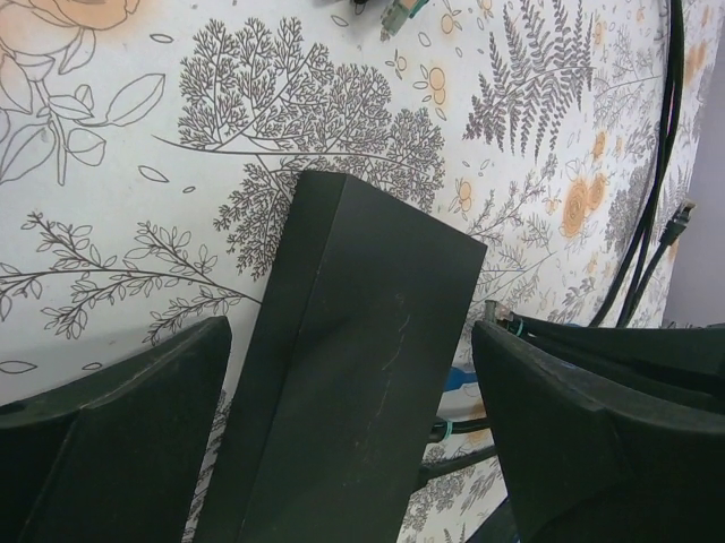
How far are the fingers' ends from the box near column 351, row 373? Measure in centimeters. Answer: 2.6 cm
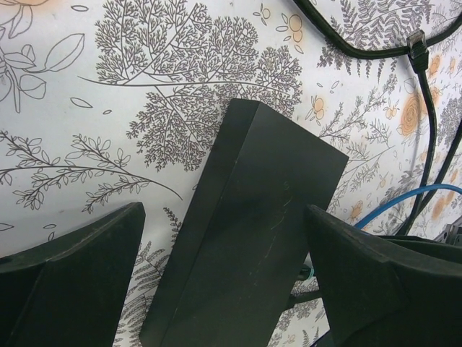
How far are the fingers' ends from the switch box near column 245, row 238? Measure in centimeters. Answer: 3.0 cm
